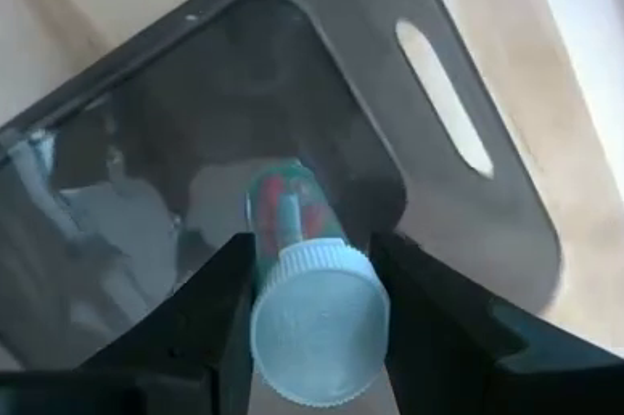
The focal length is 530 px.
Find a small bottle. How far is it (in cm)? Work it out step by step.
Location: (314, 308)
Edges: (258, 285), (380, 282)
Size in pixels = √((380 − 258)² + (285 − 282)²) = 122 px
True size ≈ 2.0 cm
Depth = focal length × true size / size in pixels = 530 × 2.0 / 122 = 8.7 cm
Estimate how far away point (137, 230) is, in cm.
21.2
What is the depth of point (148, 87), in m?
0.20
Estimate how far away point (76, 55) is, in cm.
19.5
